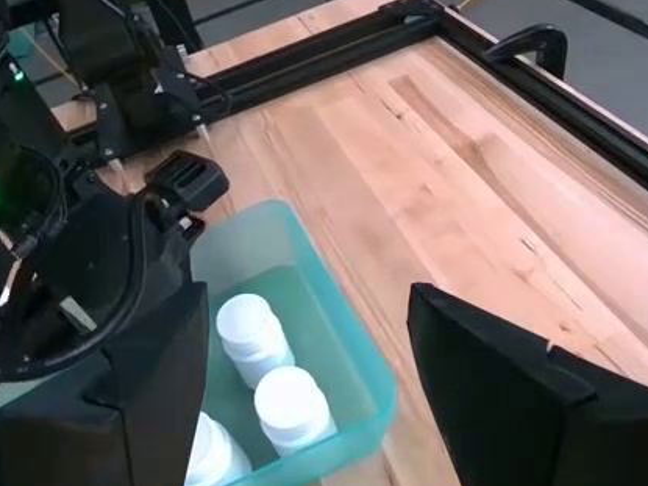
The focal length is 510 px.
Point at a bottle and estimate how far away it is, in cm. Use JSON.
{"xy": [253, 339], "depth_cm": 30.6}
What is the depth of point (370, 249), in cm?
41.4
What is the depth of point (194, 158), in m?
0.30
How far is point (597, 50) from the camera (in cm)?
183.1
